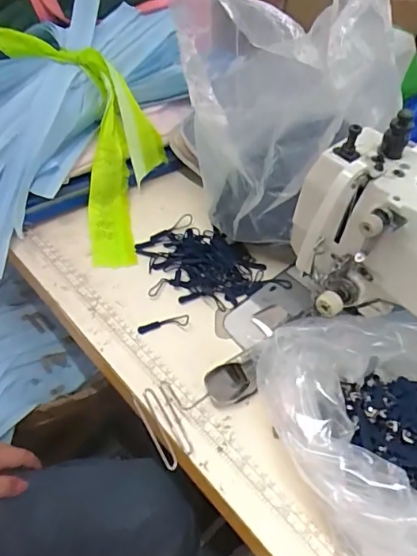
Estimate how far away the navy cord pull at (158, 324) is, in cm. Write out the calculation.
Edge pixels: (137, 332), (189, 319)
Actual span: about 5.9 cm
Span in the image = sqrt((189 - 137)^2 + (332 - 319)^2) = 54 px
Focal length: about 490 px
Distance = focal length * actual span / span in the image = 490 * 5.9 / 54 = 53.5 cm
